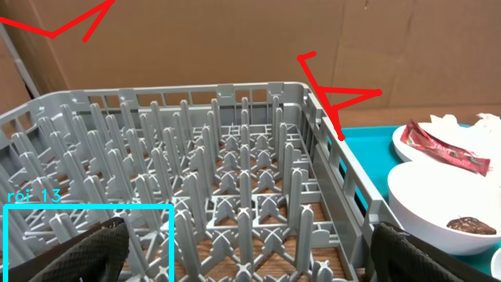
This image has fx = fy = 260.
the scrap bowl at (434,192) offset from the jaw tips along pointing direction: 18.7 cm
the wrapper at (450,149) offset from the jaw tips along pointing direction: 28.7 cm
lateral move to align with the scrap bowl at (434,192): 23.2 cm right
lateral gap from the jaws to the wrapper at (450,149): 32.0 cm right
